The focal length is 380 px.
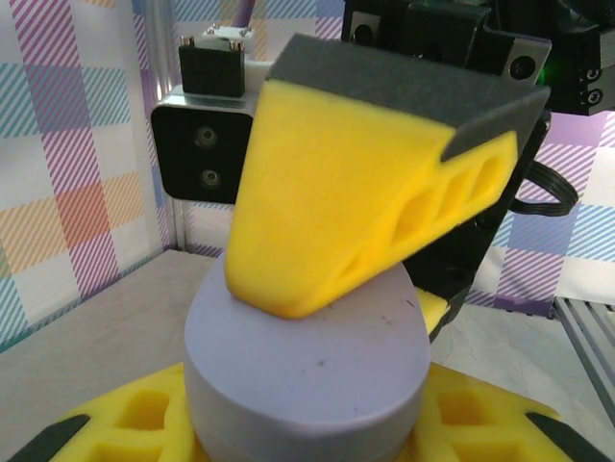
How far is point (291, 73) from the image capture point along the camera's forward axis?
65 mm

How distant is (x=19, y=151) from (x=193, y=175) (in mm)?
486

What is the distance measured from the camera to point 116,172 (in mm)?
658

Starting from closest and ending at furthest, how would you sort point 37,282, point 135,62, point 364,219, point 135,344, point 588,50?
point 364,219
point 588,50
point 135,344
point 37,282
point 135,62

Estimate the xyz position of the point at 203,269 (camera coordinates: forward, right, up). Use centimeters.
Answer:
(69.3, -18.1, -6.9)

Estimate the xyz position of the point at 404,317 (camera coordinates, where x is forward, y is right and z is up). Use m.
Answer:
(0.066, 0.018, -0.015)

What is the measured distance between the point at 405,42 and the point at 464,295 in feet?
0.263

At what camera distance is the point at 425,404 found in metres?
0.063

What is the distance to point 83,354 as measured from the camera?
477mm

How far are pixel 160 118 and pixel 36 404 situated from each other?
419 millimetres

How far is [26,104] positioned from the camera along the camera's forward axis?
495mm

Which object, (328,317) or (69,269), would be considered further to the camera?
(69,269)

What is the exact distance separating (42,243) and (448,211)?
0.622 m

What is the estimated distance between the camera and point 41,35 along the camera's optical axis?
50.2cm

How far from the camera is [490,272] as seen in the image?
25.93 inches

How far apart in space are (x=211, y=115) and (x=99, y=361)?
17.55 inches

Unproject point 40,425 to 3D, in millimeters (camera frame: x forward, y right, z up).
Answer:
(377, -264, -195)

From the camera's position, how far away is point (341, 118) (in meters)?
0.056

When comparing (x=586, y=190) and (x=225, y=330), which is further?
(x=586, y=190)

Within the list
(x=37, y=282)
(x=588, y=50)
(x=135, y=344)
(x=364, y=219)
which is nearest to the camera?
(x=364, y=219)

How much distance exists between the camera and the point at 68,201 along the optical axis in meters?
0.574

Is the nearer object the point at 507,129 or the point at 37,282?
the point at 507,129

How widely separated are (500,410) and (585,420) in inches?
18.39
